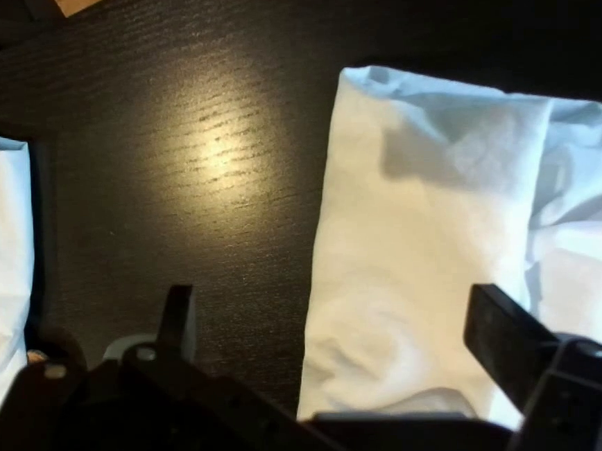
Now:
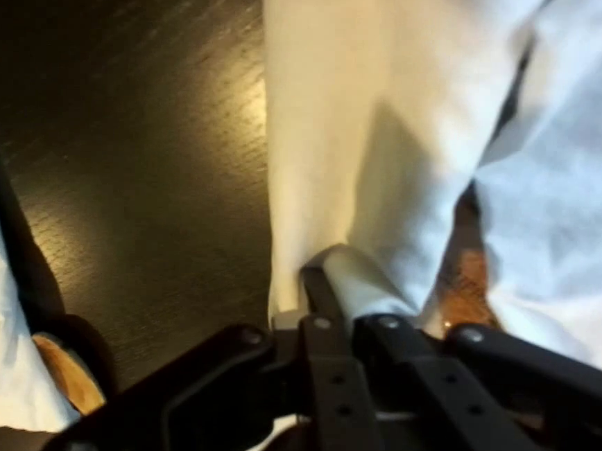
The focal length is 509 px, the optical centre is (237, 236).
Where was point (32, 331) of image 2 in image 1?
[28, 348]
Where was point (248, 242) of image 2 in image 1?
[232, 324]
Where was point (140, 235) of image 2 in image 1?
[151, 299]
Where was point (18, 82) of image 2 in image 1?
[96, 174]
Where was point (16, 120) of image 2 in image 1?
[82, 197]
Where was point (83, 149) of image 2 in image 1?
[129, 231]
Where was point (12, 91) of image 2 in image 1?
[88, 179]
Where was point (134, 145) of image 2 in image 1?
[171, 240]
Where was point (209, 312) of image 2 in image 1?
hidden
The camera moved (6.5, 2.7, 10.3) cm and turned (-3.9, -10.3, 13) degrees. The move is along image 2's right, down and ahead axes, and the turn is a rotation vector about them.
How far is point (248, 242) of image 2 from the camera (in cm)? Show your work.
Match in image 1: (232, 324)
Lens distortion: small
Without the rotation = (232, 324) rotated by (3.9, 10.3, -13) degrees = (340, 279)
Shift in x = 340 − 248 = 92 px
Pixels from centre = 340 − 237 = 103 px
Depth = (focal length × move right − pixels from centre × move ahead) / shift = (509 × 6.5 − 103 × 10.3) / 92 = (3308.5 − 1060.9) / 92 = 2247.6 / 92 = 24.4 cm
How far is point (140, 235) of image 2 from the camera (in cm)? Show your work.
Match in image 1: (151, 299)
Lens distortion: small
Without the rotation = (151, 299) rotated by (3.9, 10.3, -13) degrees = (255, 271)
Shift in x = 255 − 140 = 115 px
Pixels from centre = 255 − 237 = 18 px
Depth = (focal length × move right − pixels from centre × move ahead) / shift = (509 × 6.5 − 18 × 10.3) / 115 = (3308.5 − 185.4) / 115 = 3123.1 / 115 = 27.2 cm
